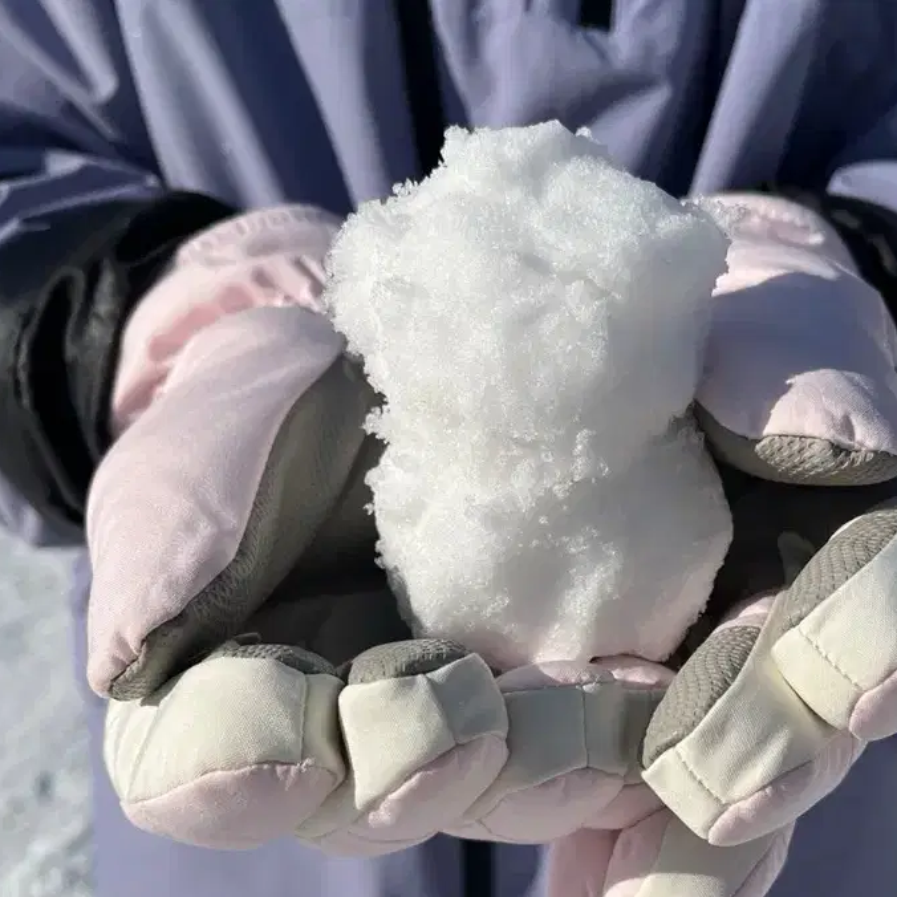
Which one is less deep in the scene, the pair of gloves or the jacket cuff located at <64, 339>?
The pair of gloves is nearer the lens.
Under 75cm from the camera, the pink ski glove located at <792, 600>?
yes
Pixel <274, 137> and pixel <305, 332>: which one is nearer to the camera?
Pixel <305, 332>, it seems.
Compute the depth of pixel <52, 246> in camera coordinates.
Estimated at 59.1cm.
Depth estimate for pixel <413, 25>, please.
It's about 60.1cm away.
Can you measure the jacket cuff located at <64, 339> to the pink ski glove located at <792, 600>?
About 24.2cm.
